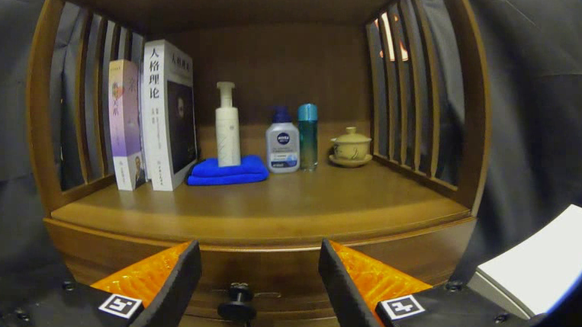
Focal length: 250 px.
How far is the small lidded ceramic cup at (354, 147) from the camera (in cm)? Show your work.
True span ≈ 7.8 cm
Edges: (330, 147), (370, 147)
Apparent span = 370 - 330 = 40 px
Depth = focal length * true span / apparent span = 250 * 7.8 / 40 = 48.8 cm
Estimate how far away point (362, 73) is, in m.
0.52
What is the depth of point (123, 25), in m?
0.40
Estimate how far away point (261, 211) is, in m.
0.28
